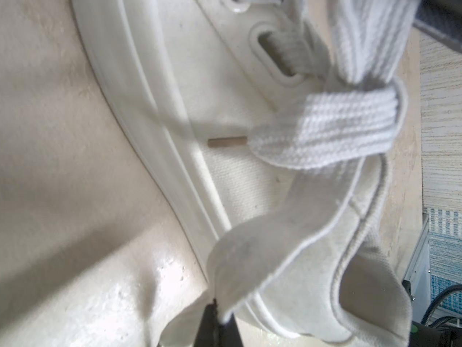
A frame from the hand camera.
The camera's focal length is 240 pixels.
[request] If the robot grabbed the sneaker when it meant to grab the knot, did it err to the left or right?
[reply] left
[request] Suppose a toy car drives from the knot straight to the photo's right side. Does it have to cross the middle of the photo?
[reply] no
